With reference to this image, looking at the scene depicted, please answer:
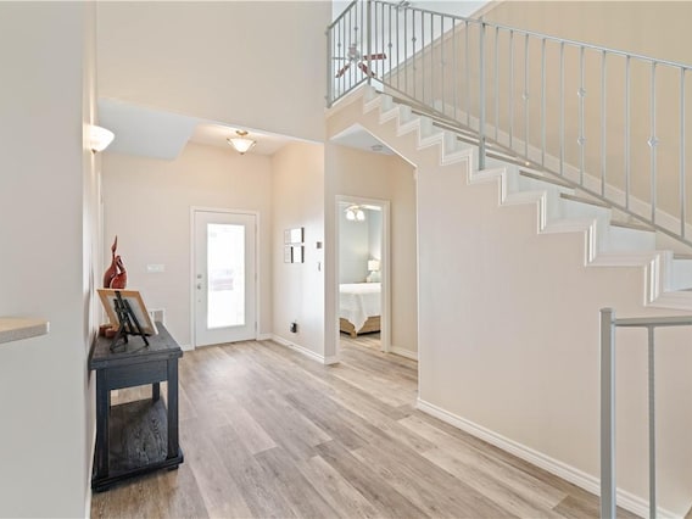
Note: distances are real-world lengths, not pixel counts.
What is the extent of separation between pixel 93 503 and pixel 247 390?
1699 mm

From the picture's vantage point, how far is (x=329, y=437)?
2.67 metres

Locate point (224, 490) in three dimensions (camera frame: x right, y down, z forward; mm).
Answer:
(-692, 1327, 2108)

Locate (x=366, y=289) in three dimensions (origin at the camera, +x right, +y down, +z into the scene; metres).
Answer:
(0.37, 0.54, 6.49)

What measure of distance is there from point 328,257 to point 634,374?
3319 millimetres

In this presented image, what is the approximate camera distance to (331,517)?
186 cm

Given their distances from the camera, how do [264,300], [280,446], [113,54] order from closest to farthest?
[280,446] < [113,54] < [264,300]

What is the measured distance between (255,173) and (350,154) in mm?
1885

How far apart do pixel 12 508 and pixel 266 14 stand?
4.57 meters

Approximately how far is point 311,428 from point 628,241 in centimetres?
258

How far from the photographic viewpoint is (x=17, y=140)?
1565 millimetres

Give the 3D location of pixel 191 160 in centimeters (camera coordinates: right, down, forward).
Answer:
(-224, -145, 539)

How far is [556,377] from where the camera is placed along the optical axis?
215 cm

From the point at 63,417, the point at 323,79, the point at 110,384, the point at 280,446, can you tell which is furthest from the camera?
the point at 323,79

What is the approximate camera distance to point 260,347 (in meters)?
5.39

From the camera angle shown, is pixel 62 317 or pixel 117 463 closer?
pixel 62 317

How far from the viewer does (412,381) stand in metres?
3.86

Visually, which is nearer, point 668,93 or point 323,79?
point 668,93

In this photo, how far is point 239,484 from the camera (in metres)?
2.16

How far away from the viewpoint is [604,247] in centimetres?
200

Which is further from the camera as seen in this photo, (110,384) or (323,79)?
(323,79)

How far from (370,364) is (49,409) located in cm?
340

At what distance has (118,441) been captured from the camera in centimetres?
248
